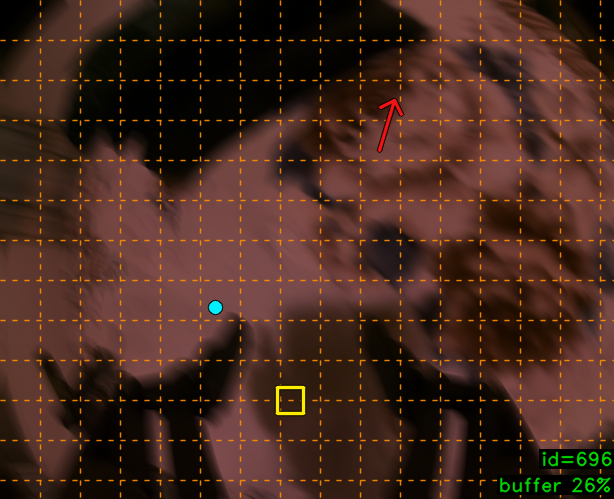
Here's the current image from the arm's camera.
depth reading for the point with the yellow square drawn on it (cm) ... 20.5
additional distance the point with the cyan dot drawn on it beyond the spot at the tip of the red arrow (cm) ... 7.3
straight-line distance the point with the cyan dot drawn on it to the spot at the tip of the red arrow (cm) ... 29.1
